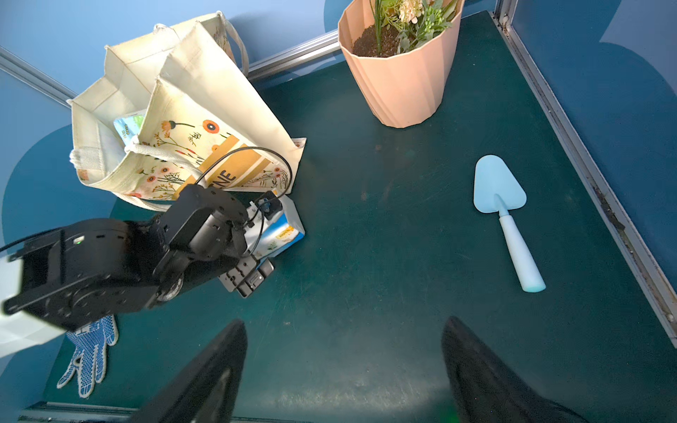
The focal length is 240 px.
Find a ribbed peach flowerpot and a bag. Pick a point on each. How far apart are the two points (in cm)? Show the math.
Ribbed peach flowerpot: pixel (403, 81), depth ≈ 38.1 cm
Bag: pixel (172, 75), depth ≈ 34.7 cm
Difference in the image plane ≈ 34.8 cm
Depth difference = 38.1 - 34.7 = 3.4 cm
Total distance = √(difference in the image plane² + depth difference²) = √(34.8² + 3.4²) = 35.0 cm
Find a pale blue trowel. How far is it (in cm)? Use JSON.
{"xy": [499, 196], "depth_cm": 38.5}
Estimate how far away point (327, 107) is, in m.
0.601
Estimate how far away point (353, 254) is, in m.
0.434
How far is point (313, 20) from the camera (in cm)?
57.7
